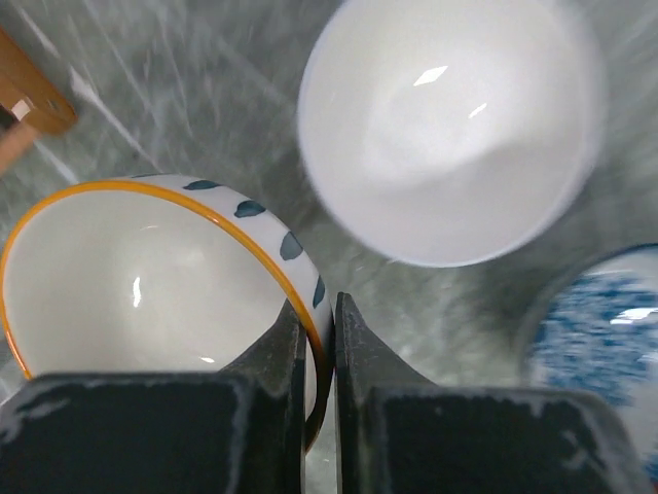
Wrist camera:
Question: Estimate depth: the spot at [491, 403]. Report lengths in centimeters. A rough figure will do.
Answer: Its depth is about 3 cm.

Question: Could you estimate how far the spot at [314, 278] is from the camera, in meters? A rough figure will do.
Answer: About 0.12 m from the camera.

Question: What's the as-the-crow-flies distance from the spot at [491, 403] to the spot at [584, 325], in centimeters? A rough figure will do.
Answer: I get 24 cm.

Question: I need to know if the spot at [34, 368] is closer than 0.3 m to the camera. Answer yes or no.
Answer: Yes.

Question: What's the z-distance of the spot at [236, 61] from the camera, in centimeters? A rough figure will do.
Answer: Close to 21 cm.

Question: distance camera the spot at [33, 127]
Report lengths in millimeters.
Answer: Estimated at 183 mm.

